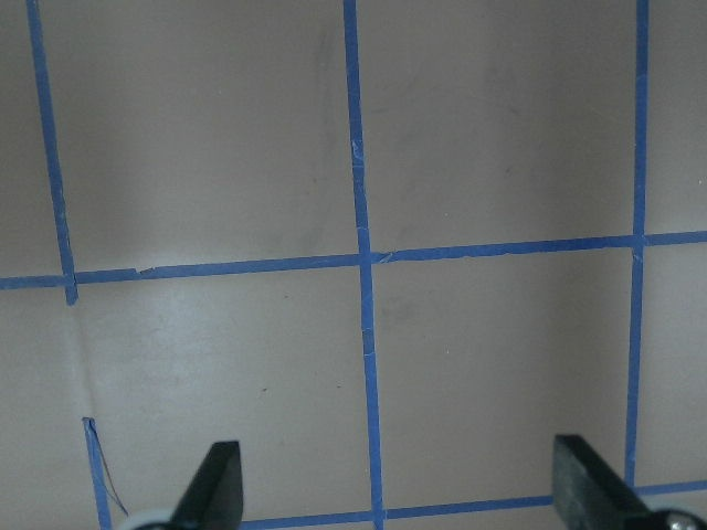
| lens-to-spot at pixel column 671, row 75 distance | 42 centimeters |
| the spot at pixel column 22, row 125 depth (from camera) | 41 centimeters |
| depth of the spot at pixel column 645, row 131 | 43 centimeters |
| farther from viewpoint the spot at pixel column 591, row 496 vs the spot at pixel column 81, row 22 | the spot at pixel column 81, row 22 |
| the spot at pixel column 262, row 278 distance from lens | 43 centimeters |
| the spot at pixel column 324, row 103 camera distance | 41 centimeters |
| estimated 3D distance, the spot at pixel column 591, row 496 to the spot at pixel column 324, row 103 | 36 centimeters |
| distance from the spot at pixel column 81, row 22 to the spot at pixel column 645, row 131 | 46 centimeters |
